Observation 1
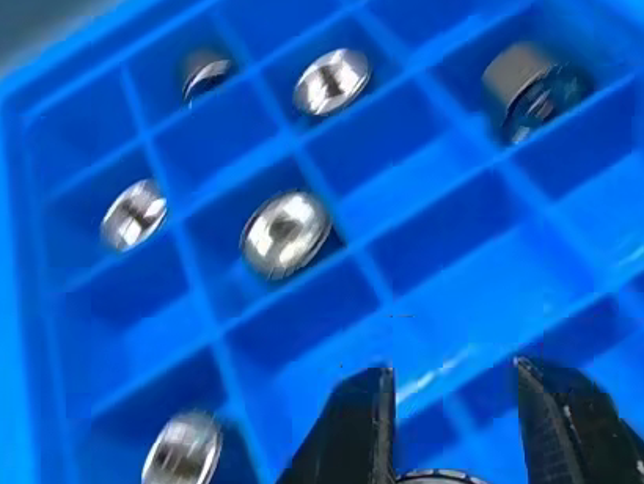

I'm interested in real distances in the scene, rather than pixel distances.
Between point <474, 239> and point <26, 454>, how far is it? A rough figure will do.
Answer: Approximately 0.15 m.
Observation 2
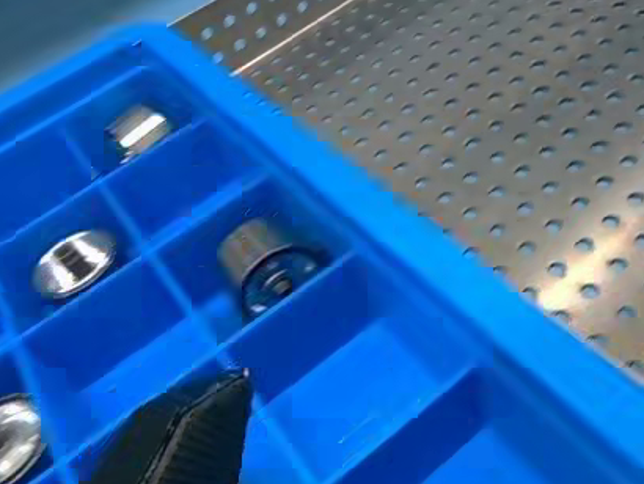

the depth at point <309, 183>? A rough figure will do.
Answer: It's about 0.20 m away.
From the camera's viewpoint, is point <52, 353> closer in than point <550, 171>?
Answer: yes
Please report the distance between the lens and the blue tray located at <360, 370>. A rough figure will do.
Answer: Somewhere near 0.21 m.
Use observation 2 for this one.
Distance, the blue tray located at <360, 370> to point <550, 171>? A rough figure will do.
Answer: Just about 0.13 m.
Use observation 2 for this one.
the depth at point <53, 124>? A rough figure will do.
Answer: 0.29 m.
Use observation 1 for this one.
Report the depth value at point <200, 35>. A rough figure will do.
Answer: It's roughly 0.29 m from the lens.
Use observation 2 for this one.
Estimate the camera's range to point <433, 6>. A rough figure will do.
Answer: I'd estimate 0.39 m.
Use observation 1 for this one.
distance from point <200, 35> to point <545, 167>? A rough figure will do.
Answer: Around 0.17 m, point to point.
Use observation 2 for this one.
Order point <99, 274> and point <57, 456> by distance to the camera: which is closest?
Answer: Point <57, 456> is closer to the camera.
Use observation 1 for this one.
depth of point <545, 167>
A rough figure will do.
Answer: 0.20 m or so.
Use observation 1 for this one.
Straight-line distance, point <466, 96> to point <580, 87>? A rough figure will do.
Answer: Just about 0.04 m.
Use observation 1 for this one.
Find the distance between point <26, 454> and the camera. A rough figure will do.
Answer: 0.17 m, roughly.
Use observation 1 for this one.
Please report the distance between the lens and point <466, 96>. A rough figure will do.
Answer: Close to 0.23 m.
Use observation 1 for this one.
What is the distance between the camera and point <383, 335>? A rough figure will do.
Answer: I'd say 0.21 m.
